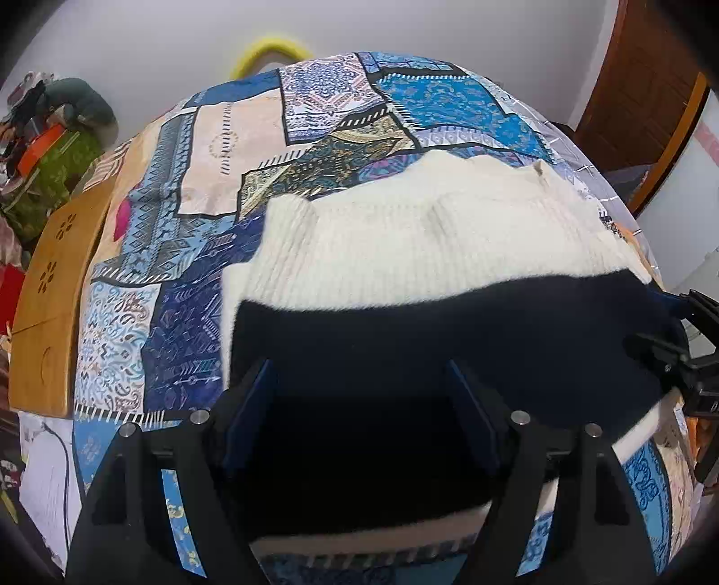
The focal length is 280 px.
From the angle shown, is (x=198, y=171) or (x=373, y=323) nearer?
(x=373, y=323)

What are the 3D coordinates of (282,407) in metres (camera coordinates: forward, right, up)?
(0.106, -0.032, -0.049)

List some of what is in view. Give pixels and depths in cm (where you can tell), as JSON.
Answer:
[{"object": "wooden board", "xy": [50, 288]}, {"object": "wooden door", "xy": [647, 99]}, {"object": "yellow hoop", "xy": [270, 54]}, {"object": "small knit sweater", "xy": [418, 252], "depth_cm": 14.1}, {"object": "patchwork bedspread", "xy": [189, 279], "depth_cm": 20.4}]

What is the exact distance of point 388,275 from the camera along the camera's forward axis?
13.6cm

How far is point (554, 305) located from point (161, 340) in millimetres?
278

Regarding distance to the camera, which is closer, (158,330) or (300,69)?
(158,330)

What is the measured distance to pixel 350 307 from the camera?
128 mm

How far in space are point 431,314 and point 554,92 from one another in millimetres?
2211

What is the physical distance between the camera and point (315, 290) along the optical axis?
13.3 cm

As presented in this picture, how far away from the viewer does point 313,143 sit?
36.4cm

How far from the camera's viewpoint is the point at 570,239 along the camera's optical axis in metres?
0.140

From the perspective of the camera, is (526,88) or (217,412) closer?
(217,412)

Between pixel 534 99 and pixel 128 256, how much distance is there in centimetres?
217.6

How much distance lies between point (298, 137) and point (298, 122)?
0.112 feet

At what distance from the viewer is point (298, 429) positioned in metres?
0.101

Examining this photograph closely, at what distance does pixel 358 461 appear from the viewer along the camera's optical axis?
0.309ft

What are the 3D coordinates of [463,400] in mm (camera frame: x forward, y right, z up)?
(91, 38, -40)

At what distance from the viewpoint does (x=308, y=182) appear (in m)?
0.262
